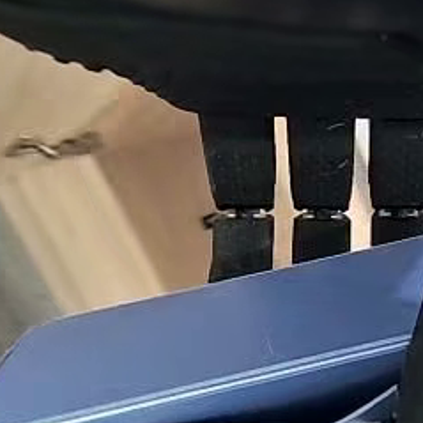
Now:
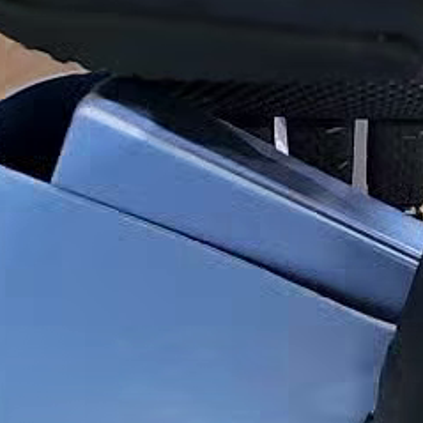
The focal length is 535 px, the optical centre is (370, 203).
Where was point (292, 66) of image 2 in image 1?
on the gripper
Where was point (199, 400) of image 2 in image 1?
out of view
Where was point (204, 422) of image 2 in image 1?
out of view
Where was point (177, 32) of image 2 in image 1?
on the gripper
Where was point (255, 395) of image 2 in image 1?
out of view
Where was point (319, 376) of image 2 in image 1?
out of view
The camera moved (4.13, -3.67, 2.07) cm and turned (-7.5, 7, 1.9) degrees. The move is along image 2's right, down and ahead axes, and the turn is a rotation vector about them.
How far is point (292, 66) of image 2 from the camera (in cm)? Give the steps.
In image 1: it moves with the camera, so can't triangulate
Estimated depth ≈ 6.7 cm
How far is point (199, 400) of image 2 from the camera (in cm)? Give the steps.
In image 1: out of view, so can't triangulate
Estimated depth ≈ 11.8 cm
